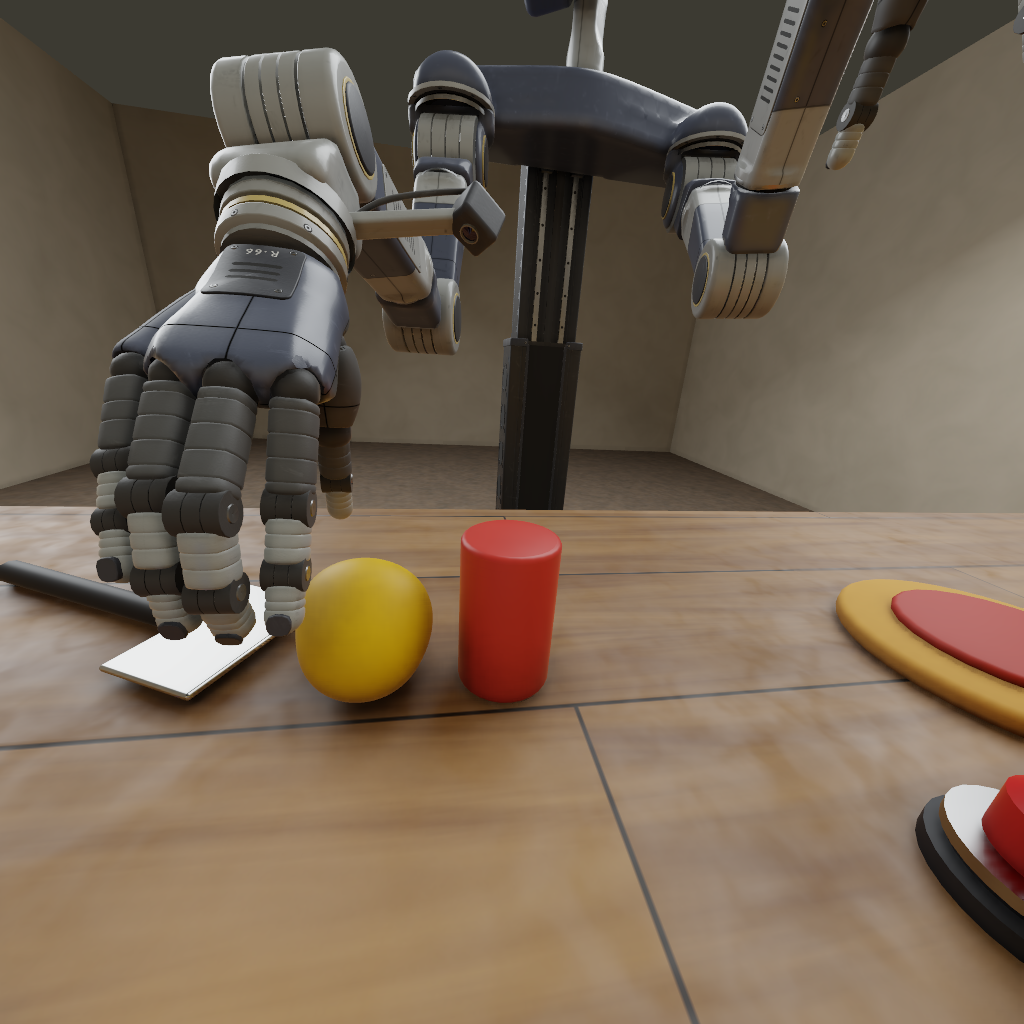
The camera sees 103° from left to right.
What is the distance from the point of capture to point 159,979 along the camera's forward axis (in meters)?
0.114

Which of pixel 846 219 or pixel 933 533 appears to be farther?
pixel 846 219

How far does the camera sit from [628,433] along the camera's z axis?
5.335 metres

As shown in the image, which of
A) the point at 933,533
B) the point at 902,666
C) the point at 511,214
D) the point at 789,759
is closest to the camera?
the point at 789,759

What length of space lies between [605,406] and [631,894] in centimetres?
535.7

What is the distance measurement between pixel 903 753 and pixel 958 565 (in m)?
0.358

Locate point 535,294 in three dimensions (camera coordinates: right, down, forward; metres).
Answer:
(0.049, -0.451, 0.844)

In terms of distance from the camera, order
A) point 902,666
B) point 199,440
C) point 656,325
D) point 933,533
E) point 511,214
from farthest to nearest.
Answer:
point 656,325, point 511,214, point 933,533, point 902,666, point 199,440

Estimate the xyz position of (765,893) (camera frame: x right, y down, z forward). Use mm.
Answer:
(88, 133, 142)

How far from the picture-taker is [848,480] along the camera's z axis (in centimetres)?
307.8

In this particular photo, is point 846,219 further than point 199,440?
Yes

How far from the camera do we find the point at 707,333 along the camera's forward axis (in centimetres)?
474.1

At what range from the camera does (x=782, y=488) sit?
3.677 m

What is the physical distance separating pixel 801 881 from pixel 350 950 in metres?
0.154

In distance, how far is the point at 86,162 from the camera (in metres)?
3.305

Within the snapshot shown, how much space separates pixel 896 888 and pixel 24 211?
4947 mm

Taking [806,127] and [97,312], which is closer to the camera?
[806,127]

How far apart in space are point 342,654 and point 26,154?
494.6cm

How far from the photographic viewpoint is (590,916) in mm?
133

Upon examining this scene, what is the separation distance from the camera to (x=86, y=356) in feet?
10.880

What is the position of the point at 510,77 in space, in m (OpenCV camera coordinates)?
(-0.002, -0.659, 0.617)

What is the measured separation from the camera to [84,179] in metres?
3.288

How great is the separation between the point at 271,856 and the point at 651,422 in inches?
223.56
